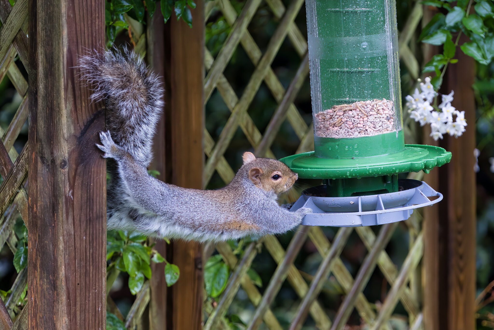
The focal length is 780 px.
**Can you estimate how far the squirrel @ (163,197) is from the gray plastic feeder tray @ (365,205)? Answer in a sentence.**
It's about 24.3 cm.

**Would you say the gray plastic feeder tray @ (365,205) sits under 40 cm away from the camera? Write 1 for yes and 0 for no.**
0

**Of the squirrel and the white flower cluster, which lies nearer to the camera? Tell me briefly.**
Closer: the squirrel

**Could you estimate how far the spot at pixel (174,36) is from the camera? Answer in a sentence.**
The camera is 112.8 cm from the spot at pixel (174,36).

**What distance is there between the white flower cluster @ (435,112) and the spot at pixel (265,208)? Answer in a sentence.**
I'd say 27.3 cm.

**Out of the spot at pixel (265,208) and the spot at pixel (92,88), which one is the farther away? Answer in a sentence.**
The spot at pixel (265,208) is more distant.

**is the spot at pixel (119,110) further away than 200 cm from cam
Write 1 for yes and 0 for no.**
0

